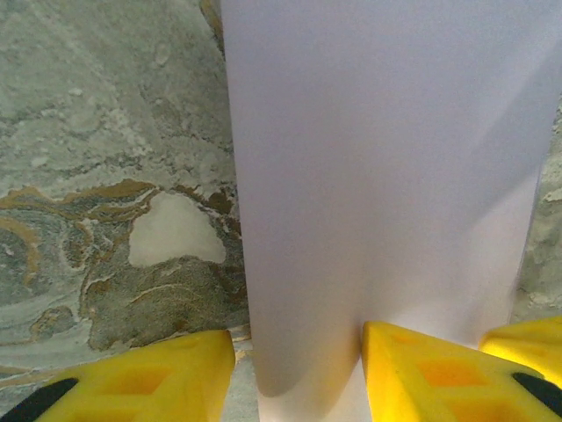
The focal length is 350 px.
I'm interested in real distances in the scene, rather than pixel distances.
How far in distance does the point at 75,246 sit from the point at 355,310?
0.072 metres

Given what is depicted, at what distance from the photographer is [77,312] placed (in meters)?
0.078

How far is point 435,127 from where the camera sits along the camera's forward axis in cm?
8.7

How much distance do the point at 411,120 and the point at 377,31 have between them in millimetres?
22

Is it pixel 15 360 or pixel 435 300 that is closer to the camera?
pixel 15 360

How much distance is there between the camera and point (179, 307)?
8.4 cm

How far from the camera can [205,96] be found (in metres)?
0.071

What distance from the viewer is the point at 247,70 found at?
0.071m

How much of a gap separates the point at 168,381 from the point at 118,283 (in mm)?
27

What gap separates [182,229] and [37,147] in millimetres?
32

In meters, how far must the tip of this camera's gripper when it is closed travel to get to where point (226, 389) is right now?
0.023

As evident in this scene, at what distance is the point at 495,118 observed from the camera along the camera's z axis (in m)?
0.091

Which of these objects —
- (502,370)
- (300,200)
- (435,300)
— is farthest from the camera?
(435,300)

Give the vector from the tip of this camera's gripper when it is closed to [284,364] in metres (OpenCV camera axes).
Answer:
(-0.002, 0.008, 0.005)

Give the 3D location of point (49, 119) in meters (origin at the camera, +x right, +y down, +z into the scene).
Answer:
(-0.045, -0.018, 0.065)

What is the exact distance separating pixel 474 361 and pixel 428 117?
0.183 feet

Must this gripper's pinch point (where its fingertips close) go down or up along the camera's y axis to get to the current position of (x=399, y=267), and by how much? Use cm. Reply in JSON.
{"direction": "up", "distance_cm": 1.9}

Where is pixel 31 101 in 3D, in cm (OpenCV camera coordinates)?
(-4.7, -2.0, 6.3)

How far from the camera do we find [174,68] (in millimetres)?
68

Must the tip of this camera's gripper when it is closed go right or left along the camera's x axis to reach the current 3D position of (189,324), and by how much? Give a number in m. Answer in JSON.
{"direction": "left", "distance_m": 0.025}

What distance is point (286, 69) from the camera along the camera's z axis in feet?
0.239

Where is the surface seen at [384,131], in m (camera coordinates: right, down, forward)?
(0.024, -0.019, 0.083)

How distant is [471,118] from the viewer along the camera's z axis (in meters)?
0.088

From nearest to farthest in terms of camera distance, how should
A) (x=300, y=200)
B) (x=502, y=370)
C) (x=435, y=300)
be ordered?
(x=502, y=370) → (x=300, y=200) → (x=435, y=300)

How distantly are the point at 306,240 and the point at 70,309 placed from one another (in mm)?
57

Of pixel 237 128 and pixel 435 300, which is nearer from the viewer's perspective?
pixel 237 128
